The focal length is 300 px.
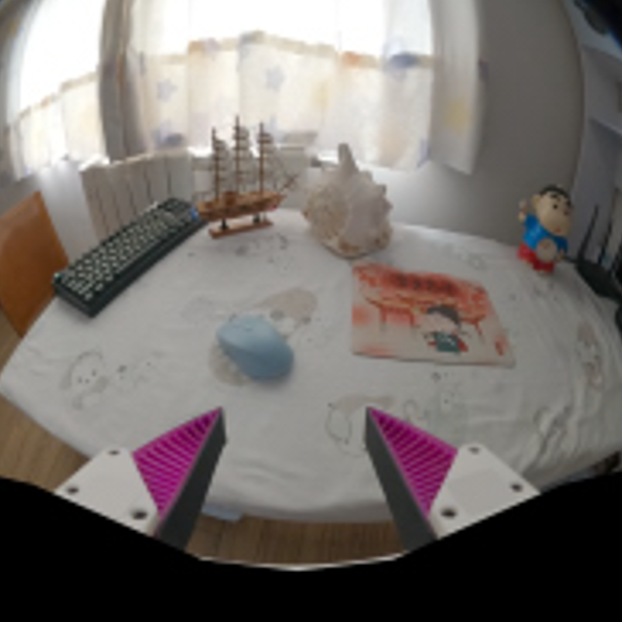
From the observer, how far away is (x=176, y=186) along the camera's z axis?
2.612 ft

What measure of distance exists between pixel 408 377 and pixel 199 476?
0.30m

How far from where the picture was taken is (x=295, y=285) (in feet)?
1.52

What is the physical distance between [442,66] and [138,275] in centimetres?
89.4

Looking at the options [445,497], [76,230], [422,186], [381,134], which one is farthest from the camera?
[76,230]

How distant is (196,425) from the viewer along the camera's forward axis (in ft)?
0.41

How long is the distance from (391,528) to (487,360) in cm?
80.9

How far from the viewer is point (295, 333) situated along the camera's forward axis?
0.39 m

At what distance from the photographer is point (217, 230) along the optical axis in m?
0.56

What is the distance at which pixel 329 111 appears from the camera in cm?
64.8

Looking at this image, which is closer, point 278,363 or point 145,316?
point 278,363

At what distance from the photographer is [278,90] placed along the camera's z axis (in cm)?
62.4

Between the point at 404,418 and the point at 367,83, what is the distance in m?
0.71

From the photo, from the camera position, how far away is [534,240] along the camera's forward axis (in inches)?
21.44

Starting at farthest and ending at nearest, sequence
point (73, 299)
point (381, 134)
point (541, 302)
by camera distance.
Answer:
point (381, 134) → point (541, 302) → point (73, 299)

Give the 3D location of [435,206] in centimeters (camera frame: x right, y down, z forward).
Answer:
(38.3, -31.3, 81.6)

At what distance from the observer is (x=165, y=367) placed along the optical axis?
32.5cm

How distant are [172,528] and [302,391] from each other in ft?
0.88

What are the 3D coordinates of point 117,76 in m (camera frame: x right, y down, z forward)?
(-0.505, -0.617, 0.460)

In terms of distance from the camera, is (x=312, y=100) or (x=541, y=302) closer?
(x=541, y=302)

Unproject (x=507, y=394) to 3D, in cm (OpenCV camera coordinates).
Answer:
(26.8, 11.6, 32.9)

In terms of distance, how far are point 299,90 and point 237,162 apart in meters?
0.39

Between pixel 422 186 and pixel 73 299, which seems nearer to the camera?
pixel 73 299
